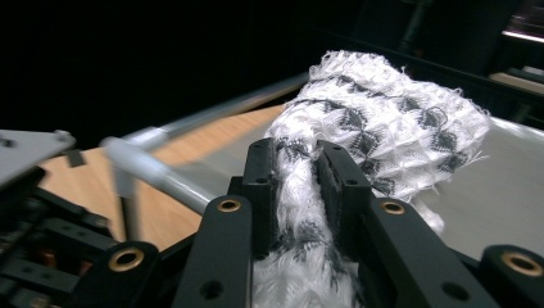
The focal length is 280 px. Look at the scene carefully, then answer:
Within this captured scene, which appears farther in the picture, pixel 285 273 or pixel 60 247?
pixel 60 247

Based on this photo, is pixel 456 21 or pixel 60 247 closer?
pixel 60 247

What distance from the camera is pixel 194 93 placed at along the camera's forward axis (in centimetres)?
130.1

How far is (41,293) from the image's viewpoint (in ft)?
0.49

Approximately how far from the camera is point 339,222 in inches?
3.12

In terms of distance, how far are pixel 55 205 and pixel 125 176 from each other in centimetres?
9.2

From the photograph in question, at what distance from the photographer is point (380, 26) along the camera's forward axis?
147.7 centimetres

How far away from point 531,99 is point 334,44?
0.82 m

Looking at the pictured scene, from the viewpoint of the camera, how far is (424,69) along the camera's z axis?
3.585 feet

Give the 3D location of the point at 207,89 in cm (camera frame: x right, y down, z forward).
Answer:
(-30.9, -31.1, 134.1)

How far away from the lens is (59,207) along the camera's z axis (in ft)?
0.61

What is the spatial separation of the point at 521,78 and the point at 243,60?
119.7 cm

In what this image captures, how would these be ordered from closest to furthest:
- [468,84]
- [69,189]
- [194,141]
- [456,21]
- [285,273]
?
[285,273]
[69,189]
[194,141]
[468,84]
[456,21]

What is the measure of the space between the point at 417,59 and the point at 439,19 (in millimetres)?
767

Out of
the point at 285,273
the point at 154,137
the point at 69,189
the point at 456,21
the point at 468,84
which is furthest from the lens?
the point at 456,21

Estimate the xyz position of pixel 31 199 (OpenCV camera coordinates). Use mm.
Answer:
(-153, 29, 177)

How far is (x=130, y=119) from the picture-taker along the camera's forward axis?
1.15m

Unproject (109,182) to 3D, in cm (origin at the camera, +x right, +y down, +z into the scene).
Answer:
(-22.5, 4.0, 38.6)

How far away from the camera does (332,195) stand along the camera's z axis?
0.08 m

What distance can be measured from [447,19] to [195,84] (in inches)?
56.32

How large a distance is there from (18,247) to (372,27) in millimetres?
1605

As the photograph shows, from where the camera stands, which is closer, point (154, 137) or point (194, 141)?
point (154, 137)

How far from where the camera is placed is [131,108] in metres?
1.13
